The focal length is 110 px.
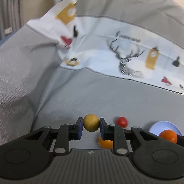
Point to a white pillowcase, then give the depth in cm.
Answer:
(122, 59), 48.8 cm

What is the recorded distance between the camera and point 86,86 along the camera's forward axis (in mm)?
352

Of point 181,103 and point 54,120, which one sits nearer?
point 54,120

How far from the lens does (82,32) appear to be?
420 millimetres

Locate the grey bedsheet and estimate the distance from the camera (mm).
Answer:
[80, 92], 334 mm

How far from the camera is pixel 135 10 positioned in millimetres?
339

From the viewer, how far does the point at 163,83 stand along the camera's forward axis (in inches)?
17.60

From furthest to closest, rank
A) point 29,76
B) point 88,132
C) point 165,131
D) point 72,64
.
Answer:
point 72,64, point 88,132, point 29,76, point 165,131

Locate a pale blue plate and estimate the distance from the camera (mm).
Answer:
(161, 126), 284 mm

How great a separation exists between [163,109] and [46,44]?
1.531 feet

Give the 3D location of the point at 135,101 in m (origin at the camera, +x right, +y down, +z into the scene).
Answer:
(0.152, 0.035, 0.349)

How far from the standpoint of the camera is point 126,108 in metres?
0.326

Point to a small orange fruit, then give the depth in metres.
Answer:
(106, 143), 0.220 metres

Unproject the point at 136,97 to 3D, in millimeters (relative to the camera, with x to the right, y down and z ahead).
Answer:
(162, 21, 362)

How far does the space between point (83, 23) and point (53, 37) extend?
0.651ft

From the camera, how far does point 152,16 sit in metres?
0.341

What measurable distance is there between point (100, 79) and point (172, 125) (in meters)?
0.321

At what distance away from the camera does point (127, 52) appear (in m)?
0.482

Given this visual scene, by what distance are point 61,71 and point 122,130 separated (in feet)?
1.139

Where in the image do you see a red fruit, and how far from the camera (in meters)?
(121, 121), 0.271 meters

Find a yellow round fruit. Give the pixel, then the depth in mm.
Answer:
[90,122], 137 mm

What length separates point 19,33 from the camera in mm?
195

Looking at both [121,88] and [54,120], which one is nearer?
[54,120]
